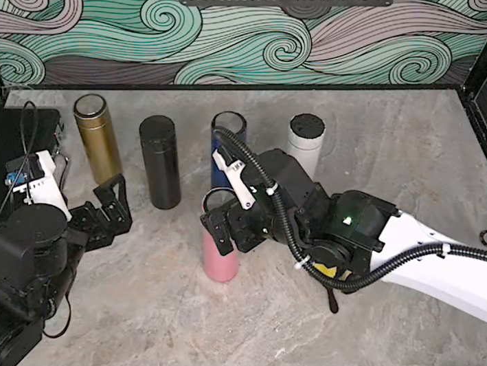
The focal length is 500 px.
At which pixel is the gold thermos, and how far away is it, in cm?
(93, 115), 89.4 cm
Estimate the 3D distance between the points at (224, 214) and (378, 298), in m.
0.42
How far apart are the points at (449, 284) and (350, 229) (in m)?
0.10
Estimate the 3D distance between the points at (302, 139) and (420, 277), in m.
0.39
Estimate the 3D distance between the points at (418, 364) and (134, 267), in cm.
51.5
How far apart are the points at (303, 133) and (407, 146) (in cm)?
39.0
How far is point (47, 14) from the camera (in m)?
1.12
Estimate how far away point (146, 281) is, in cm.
92.1
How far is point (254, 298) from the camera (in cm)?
89.8
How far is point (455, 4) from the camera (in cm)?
110.9
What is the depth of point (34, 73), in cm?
125.7
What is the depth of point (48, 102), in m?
1.21
